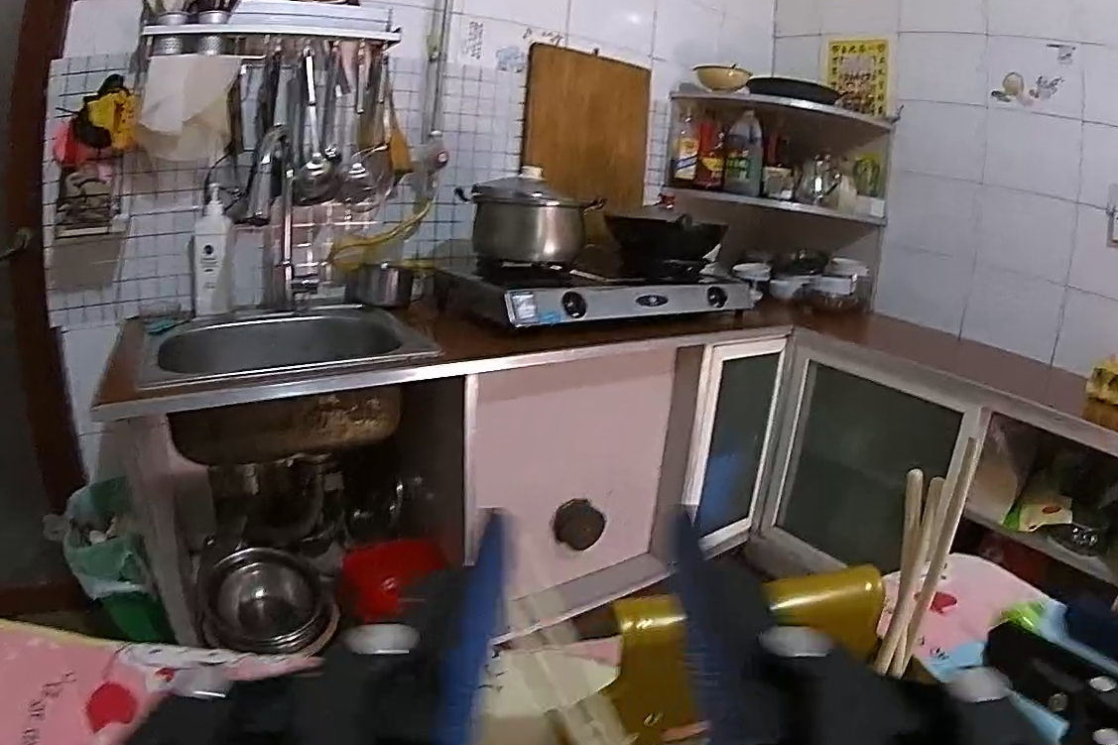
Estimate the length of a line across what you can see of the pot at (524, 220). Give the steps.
Actual size ≈ 17.9 cm
Opposite edges: (525, 263), (530, 177)
Size in the image = sqrt((530 - 525)^2 + (263 - 177)^2) = 86 px
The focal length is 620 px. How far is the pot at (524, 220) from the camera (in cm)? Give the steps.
Depth = focal length * actual size / size in the image = 620 * 17.9 / 86 = 129.0 cm
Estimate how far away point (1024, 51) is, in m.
1.294
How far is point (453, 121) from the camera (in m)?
1.416
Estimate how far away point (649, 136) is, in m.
1.805
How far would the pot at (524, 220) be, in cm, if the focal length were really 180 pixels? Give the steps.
Depth = focal length * actual size / size in the image = 180 * 17.9 / 86 = 37.5 cm
